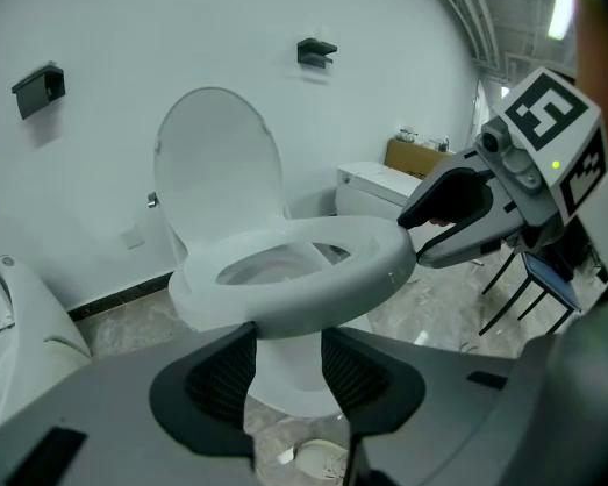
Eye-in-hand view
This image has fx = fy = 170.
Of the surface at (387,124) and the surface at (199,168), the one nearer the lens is the surface at (199,168).
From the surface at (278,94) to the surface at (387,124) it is 93.4 centimeters.
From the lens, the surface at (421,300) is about 82.8 centimeters away.
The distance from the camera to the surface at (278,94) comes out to 64.1 centimeters.
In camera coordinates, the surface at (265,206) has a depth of 52.2 centimeters.
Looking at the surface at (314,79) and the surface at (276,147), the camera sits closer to the surface at (276,147).
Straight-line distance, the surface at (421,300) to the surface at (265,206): 90.0 centimeters.
